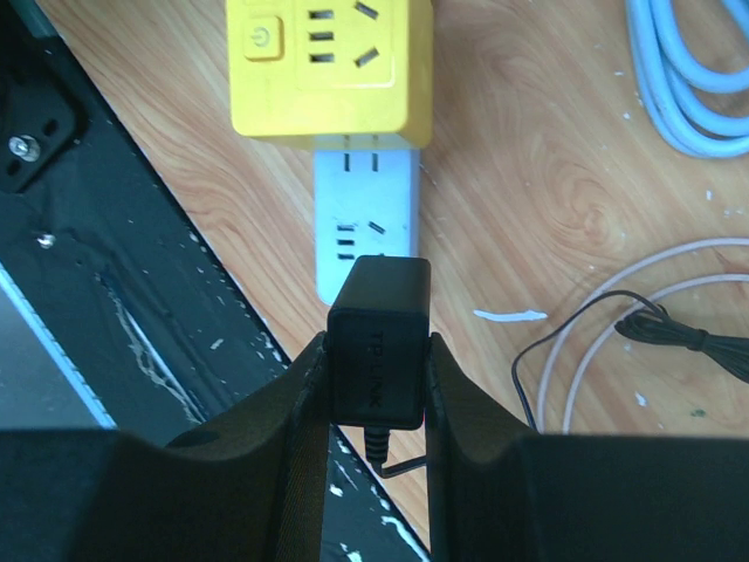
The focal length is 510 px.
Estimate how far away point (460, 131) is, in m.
0.233
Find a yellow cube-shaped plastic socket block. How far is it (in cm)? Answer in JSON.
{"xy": [328, 64], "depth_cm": 15.5}
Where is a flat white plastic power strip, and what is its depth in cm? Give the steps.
Pixel: (366, 223)
Endpoints: (313, 227), (416, 225)
Size in the image = sqrt((416 - 313)^2 + (227 - 225)^2) = 103 px
True size: about 4.6 cm
Distance from the camera = focal length * true size / size in the image = 510 * 4.6 / 103 = 22.8 cm
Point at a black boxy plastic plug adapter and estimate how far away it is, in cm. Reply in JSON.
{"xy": [379, 305], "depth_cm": 12.7}
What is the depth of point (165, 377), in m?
0.288
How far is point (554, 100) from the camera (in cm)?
22.2
